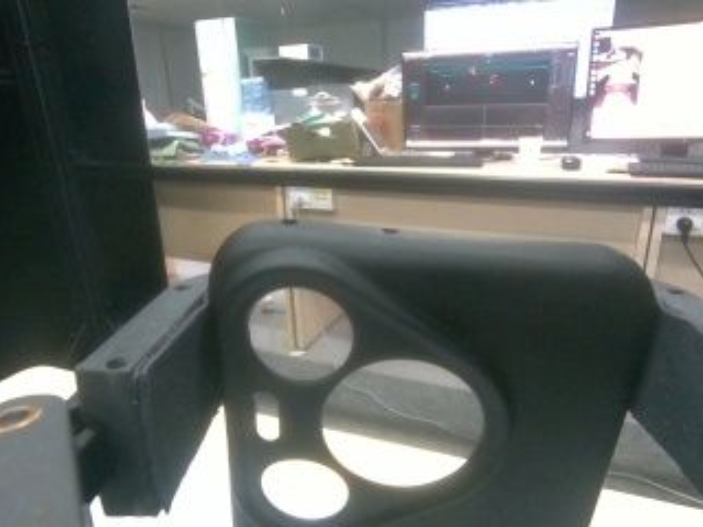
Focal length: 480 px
how far away is the spot at pixel (x=484, y=27) from the camera in this shot Around 2.49 metres.
Okay, how far behind the spot at pixel (x=359, y=352) does the spot at pixel (x=295, y=132) sit? Around 1.66 metres.
Of the spot at pixel (x=102, y=299) and the spot at pixel (x=598, y=446), which lies nearer to the camera? The spot at pixel (x=598, y=446).
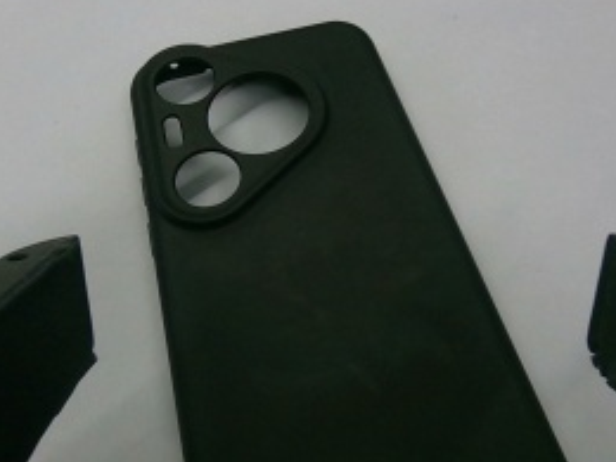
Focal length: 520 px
how far away is the spot at pixel (x=358, y=105) from the camera in this shot Around 0.15 metres.
Okay, how far behind the spot at pixel (x=565, y=285) does the spot at pixel (x=548, y=86) sit? Around 0.03 metres.
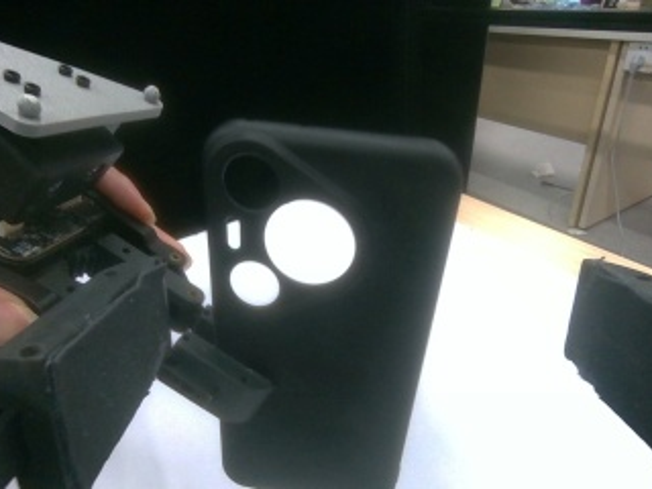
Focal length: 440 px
how far away is the spot at pixel (x=642, y=237) from the camera in this shot Around 1.64 metres.
Okay, how far behind the spot at pixel (x=80, y=76) does the spot at pixel (x=500, y=359) sit? Around 0.18 metres.
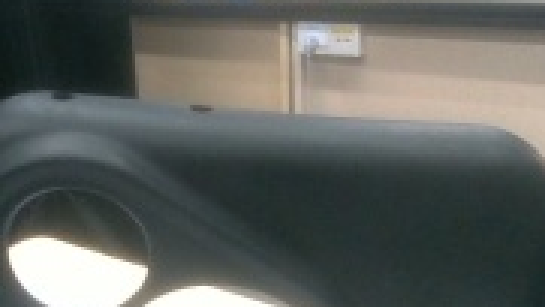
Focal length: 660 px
how far away is the spot at pixel (x=498, y=82) from the camera in this shot Around 1.56 metres.
Okay, how far behind the spot at pixel (x=365, y=155) does the spot at pixel (x=404, y=112) sit? Around 1.61 metres.
